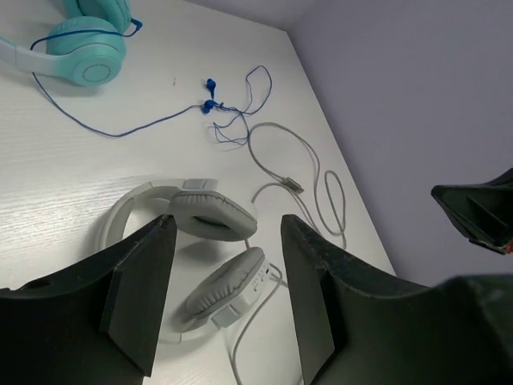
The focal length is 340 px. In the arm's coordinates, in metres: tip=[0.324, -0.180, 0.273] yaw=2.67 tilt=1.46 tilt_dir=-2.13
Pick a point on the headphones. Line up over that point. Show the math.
Headphones: at (87, 58)
Where the gripper would land: (59, 309)
Offset right in the picture ≈ -0.055 m, ignoring height (the point only appears right of the landing spot because of the viewpoint)
Offset up in the picture ≈ 0.256 m
Picture right, in the arm's axes = (cos(yaw), sin(yaw)) = (cos(2.67), sin(2.67)) = (-0.891, 0.454)
Picture up, in the arm's axes = (-sin(yaw), cos(yaw)) = (-0.454, -0.891)
Move = offset right × picture right + offset up × picture up = -0.055 × (-0.891, 0.454) + 0.256 × (-0.454, -0.891) = (-0.067, -0.253) m
Goal = tip + move = (0.324, -0.180) + (-0.067, -0.253) = (0.257, -0.433) m
Length of the move = √((-0.067)² + (-0.253)²) = 0.262 m
Lined up to begin with (within 0.02 m)? 0.262 ≥ 0.02, so no
